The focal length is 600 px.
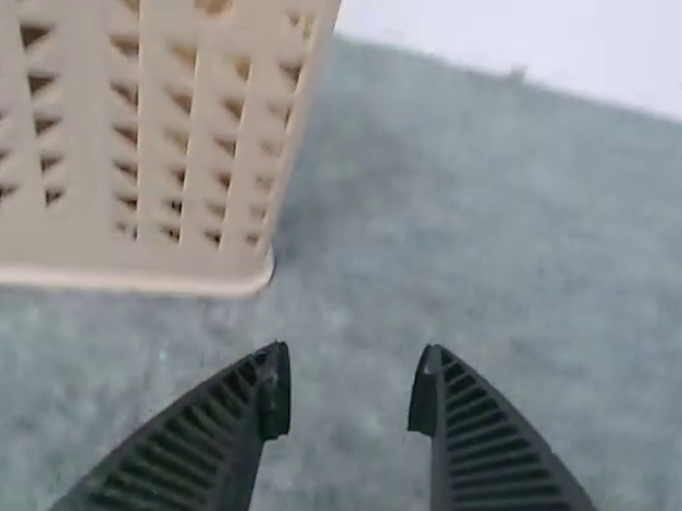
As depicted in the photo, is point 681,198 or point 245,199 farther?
point 681,198

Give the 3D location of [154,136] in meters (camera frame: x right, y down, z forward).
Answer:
(-0.057, -0.036, 0.179)

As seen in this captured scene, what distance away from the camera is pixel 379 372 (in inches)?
9.01

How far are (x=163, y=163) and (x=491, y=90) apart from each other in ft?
0.81

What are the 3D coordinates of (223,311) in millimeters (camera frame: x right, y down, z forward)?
(-46, 22, 231)

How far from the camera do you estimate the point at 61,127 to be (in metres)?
0.17

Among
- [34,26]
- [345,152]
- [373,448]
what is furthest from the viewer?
[345,152]

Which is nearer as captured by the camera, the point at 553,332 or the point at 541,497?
the point at 541,497

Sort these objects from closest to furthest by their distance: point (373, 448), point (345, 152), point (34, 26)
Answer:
point (34, 26), point (373, 448), point (345, 152)

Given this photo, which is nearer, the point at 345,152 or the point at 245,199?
the point at 245,199

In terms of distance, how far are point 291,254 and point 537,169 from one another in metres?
0.15

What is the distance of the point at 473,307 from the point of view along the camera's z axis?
257 millimetres

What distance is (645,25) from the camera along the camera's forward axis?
0.40 metres

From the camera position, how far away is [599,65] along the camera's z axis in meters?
0.42

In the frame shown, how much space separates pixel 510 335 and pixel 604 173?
14.0 cm

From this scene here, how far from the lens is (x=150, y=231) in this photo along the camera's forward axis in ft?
0.69

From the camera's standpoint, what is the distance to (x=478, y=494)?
0.09m

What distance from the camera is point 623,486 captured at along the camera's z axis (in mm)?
221

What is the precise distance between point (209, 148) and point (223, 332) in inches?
2.97

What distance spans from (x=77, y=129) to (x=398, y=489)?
0.508 feet

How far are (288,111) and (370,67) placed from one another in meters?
0.19

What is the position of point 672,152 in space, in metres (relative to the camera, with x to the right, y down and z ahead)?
(0.199, -0.062, 0.370)

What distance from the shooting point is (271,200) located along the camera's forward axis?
0.678 ft
